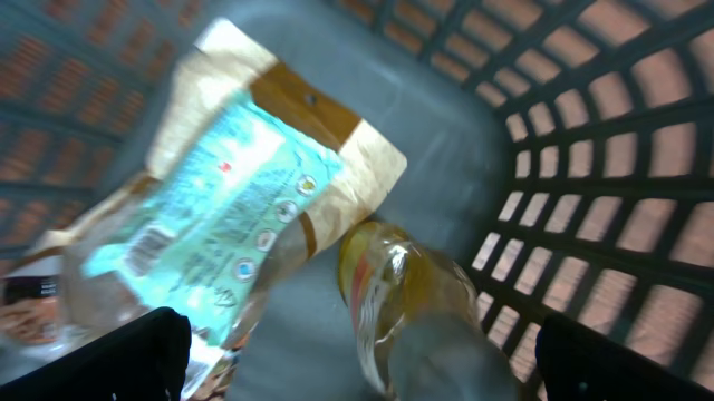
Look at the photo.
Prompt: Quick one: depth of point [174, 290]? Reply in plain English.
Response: From where the picture was taken, point [174, 290] is about 185 mm away.

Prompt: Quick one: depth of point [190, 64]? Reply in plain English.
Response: From where the picture was taken, point [190, 64] is about 223 mm away.

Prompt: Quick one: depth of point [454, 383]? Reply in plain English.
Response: From where the picture was taken, point [454, 383] is about 86 mm away.

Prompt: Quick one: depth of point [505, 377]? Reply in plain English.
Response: From where the picture was taken, point [505, 377] is about 88 mm away.

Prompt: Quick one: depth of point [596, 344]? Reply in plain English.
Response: From where the picture was taken, point [596, 344] is about 74 mm away.

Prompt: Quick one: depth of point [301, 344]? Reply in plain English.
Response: From where the picture was taken, point [301, 344] is about 251 mm away.

